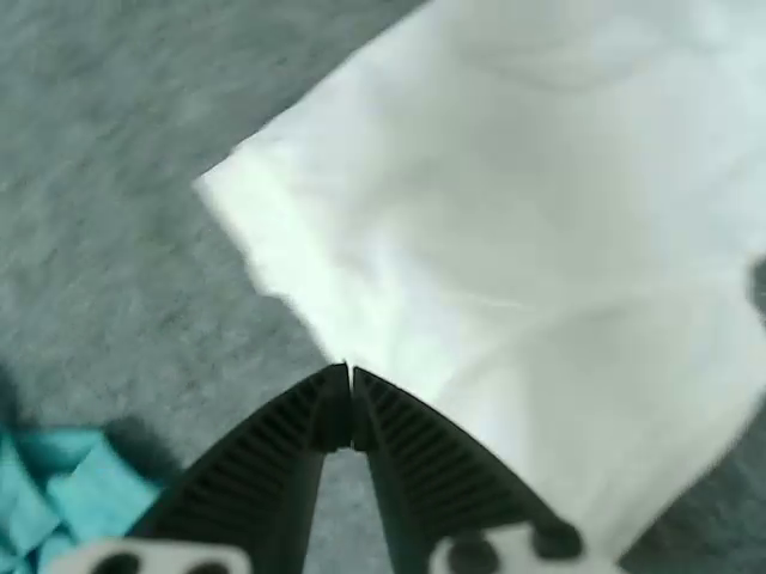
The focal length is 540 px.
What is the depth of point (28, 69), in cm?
22.8
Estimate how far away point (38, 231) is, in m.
0.23
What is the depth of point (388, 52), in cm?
20.9
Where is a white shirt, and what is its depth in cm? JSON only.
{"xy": [539, 239], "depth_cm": 20.4}
